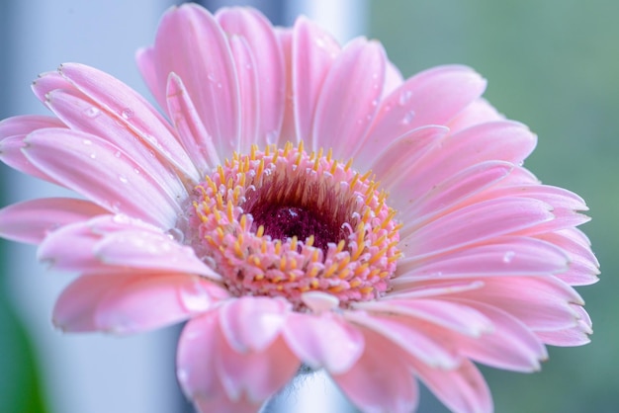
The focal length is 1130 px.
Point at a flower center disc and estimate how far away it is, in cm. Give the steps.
Location: (295, 227)
Edges: (194, 204), (397, 251)
Size in the image = √((397 − 194)² + (251 − 204)²) = 208 px
Real size ≈ 3.4 cm
Distance from the camera = focal length × real size / size in the image = 1130 × 3.4 / 208 = 18.5 cm
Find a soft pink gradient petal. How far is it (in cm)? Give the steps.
Location: (118, 247)
Edges: (43, 241), (219, 275)
Size in the image = √((219 − 43)² + (275 − 241)²) = 179 px
Real size ≈ 2.2 cm
Distance from the camera = focal length × real size / size in the image = 1130 × 2.2 / 179 = 13.9 cm
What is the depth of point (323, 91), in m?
0.198
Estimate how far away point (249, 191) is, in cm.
18.7
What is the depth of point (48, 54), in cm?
24.0
